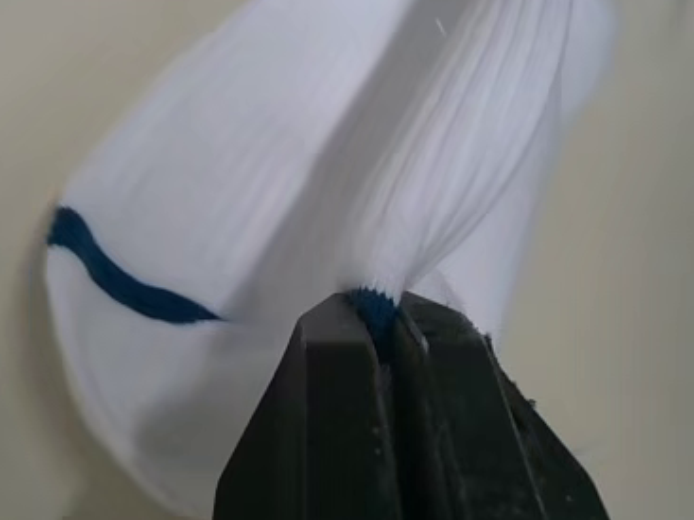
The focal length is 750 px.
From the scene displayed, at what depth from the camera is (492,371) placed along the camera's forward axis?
7.4 cm

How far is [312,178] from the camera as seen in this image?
13.8cm

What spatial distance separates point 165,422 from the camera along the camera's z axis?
106 millimetres

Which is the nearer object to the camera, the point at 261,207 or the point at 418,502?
the point at 418,502

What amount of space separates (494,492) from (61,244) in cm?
9.0

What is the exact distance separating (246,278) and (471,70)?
0.176 ft

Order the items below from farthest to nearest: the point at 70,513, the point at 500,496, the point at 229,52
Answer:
the point at 229,52
the point at 70,513
the point at 500,496

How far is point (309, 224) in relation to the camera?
13.0 cm

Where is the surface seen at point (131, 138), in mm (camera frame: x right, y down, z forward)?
(-41, -23, 139)

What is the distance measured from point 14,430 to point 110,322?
0.070 ft

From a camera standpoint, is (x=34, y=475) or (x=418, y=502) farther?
(x=34, y=475)

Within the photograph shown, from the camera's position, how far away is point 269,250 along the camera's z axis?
0.128 m

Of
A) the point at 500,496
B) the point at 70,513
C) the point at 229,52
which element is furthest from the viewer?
the point at 229,52

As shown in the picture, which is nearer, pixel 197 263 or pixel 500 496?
pixel 500 496

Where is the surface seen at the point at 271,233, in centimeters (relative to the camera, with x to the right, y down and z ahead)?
(-1.3, -0.5, 13.0)

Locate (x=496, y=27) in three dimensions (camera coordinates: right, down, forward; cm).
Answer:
(2.7, -4.2, 13.6)

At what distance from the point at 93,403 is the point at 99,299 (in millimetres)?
17

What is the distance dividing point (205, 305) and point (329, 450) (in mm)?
60

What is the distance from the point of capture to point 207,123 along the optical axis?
140 millimetres

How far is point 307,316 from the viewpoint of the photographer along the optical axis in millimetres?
86

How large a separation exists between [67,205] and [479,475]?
0.093 meters

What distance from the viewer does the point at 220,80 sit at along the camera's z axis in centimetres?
14.9

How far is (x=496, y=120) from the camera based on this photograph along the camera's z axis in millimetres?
124
